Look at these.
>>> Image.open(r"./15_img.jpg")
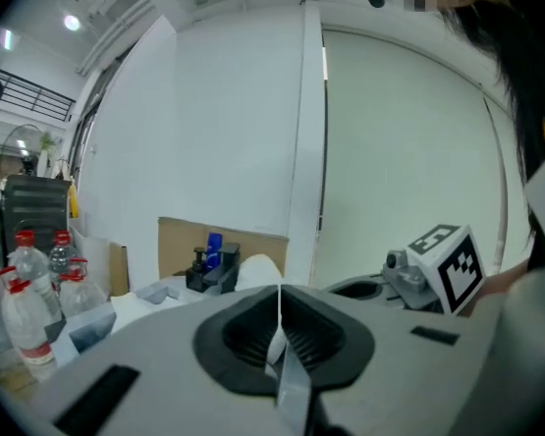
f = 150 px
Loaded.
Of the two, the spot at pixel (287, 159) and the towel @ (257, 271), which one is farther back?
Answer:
spot at pixel (287, 159)
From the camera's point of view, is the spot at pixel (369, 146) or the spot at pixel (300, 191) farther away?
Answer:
spot at pixel (369, 146)
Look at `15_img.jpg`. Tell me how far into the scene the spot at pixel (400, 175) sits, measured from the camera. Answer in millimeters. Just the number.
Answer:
555
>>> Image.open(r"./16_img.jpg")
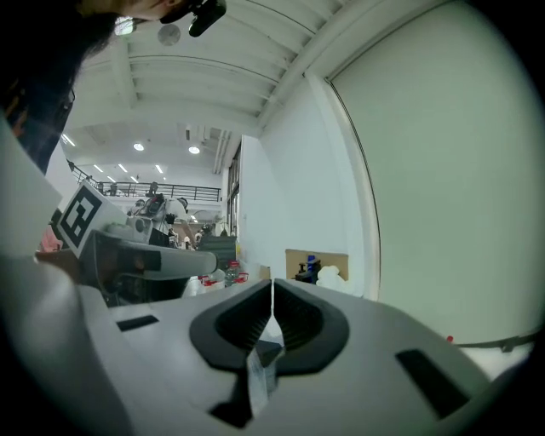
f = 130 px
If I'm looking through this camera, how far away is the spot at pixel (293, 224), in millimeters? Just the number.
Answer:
1061
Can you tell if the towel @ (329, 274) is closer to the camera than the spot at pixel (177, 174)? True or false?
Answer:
true
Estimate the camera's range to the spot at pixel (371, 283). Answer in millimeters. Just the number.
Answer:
523
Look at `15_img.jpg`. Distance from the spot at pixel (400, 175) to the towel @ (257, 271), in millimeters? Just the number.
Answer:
755
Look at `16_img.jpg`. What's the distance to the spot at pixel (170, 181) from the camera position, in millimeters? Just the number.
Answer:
5360
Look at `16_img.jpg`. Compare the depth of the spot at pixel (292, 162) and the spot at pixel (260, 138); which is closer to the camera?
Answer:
spot at pixel (292, 162)
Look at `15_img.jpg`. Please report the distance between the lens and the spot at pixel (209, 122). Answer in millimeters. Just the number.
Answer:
554
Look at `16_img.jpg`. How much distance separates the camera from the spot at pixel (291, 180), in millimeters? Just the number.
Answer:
1102
